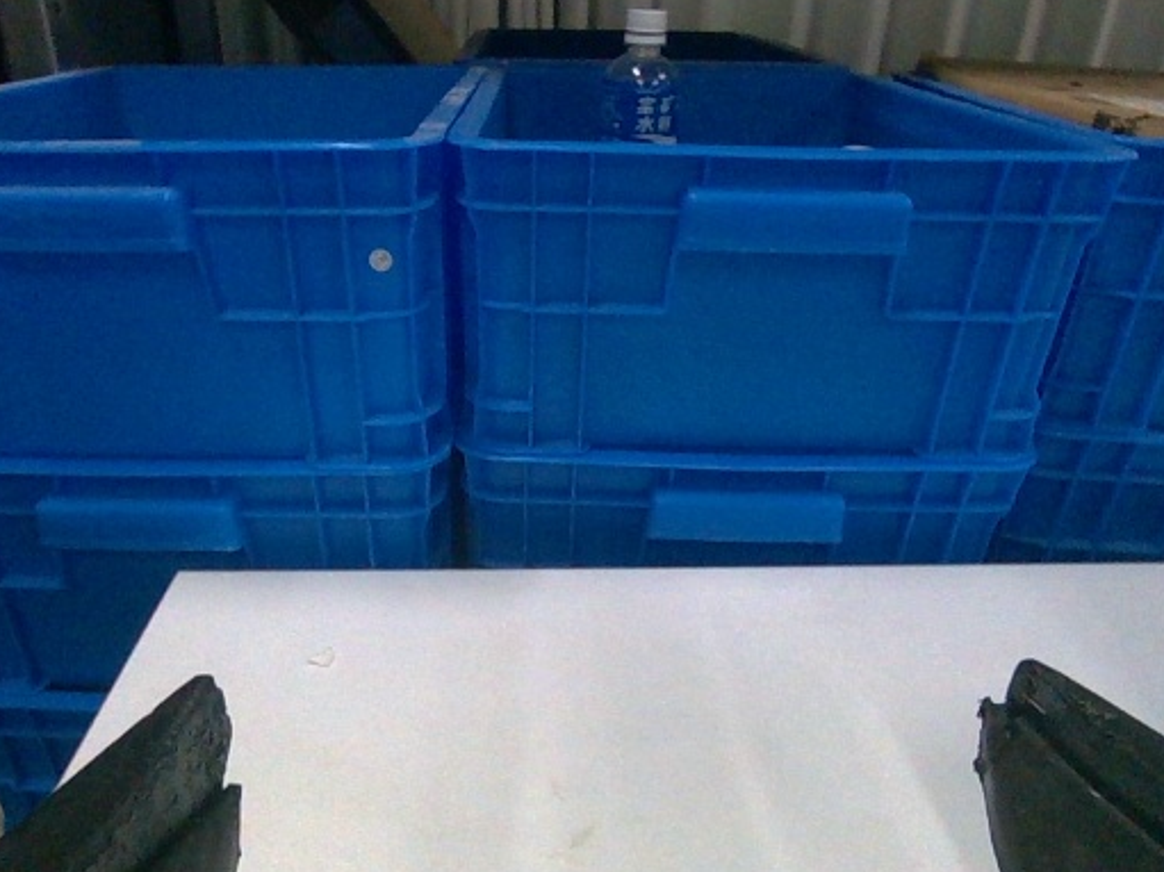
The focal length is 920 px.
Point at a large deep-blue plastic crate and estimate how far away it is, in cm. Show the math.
Pixel: (837, 272)
Edges: (464, 256), (1077, 261)
Size in pixels = √((1077 - 464)² + (261 - 256)²) = 613 px
Physical size ≈ 30.2 cm
Distance from the camera = focal length · physical size / size in pixels = 920 · 30.2 / 613 = 45.3 cm
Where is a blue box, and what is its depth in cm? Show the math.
Pixel: (597, 506)
Edges: (467, 507), (1002, 514)
Size in pixels = √((1002 - 467)² + (514 - 507)²) = 535 px
Physical size ≈ 30.3 cm
Distance from the camera = focal length · physical size / size in pixels = 920 · 30.3 / 535 = 52.1 cm
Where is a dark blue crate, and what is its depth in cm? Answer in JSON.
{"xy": [1115, 495], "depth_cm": 54.7}
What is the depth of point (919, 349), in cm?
47.0
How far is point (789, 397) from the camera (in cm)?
48.3
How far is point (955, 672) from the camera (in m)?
0.429
